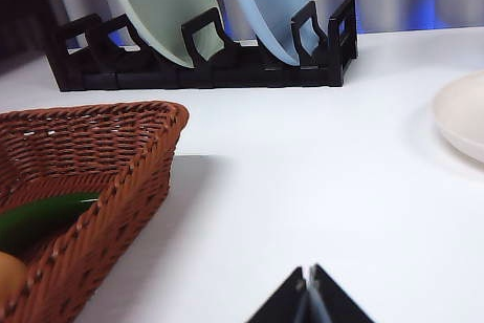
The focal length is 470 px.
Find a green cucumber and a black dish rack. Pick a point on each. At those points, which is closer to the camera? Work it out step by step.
Green cucumber: at (24, 224), depth: about 31.2 cm
Black dish rack: at (102, 65), depth: about 64.7 cm
Depths: 31.2 < 64.7
Closer: green cucumber
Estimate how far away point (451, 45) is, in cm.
65.0
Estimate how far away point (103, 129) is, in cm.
39.9
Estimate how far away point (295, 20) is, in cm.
55.8
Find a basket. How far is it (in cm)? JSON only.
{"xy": [113, 151], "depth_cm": 40.3}
